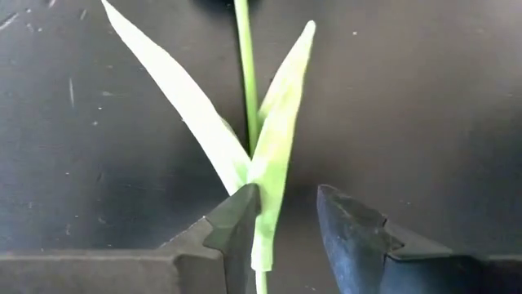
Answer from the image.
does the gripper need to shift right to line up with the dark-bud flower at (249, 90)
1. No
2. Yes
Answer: 1
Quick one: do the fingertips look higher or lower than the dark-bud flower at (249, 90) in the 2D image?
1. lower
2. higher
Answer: 1
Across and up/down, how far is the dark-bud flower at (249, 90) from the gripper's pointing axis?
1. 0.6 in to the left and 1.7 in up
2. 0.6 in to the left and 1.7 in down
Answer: 1
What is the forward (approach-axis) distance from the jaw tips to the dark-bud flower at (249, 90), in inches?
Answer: 0.2 in.
